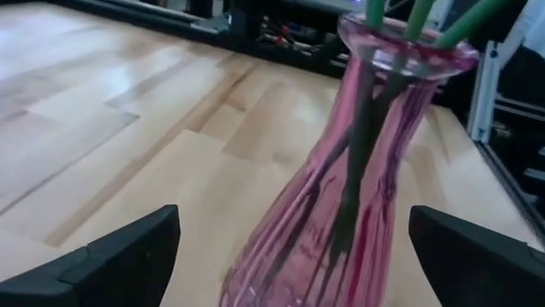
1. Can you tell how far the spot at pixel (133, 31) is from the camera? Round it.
About 52 cm.
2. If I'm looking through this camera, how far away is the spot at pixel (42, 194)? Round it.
About 20 cm.
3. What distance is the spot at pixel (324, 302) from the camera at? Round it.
About 11 cm.
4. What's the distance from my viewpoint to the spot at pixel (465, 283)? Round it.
About 8 cm.
